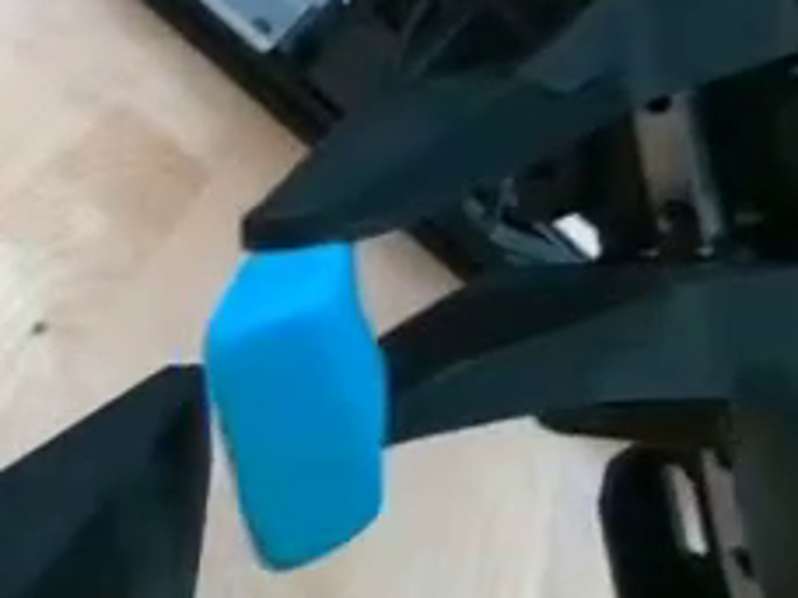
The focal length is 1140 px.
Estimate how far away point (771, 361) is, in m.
0.16
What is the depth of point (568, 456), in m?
0.48
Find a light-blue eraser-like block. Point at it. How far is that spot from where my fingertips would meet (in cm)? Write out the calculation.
Where the fingertips would meet: at (465, 402), depth ≈ 11.0 cm
Light-blue eraser-like block: at (292, 351), depth ≈ 9.8 cm
Forward = object depth - fingertip depth = 9.8 - 11.0 = -1.2 cm
Right of the fingertips ≈ -1.6 cm
Down from the fingertips ≈ -0.6 cm
Total distance = √(forward² + right² + down²) = √((-1.2)² + (-1.6)² + (-0.6)²) = 2.1 cm
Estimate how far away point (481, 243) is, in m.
0.50
